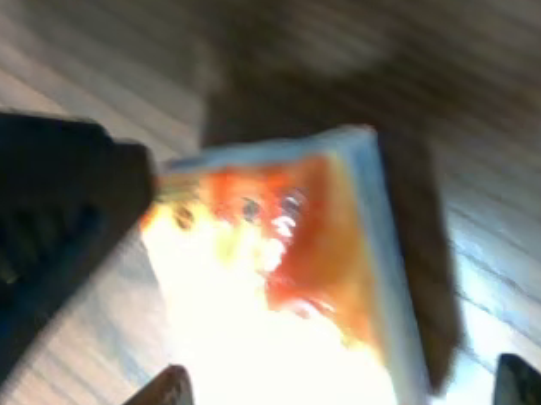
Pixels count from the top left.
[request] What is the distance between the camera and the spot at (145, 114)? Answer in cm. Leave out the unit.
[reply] 14.7
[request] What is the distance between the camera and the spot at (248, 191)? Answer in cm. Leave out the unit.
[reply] 10.4
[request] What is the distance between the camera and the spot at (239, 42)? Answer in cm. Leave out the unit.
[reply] 12.8
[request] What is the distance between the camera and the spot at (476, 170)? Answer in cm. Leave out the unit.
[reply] 11.2
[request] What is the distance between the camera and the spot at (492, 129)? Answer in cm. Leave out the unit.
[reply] 10.8
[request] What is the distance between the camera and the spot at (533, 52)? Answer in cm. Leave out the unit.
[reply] 10.0
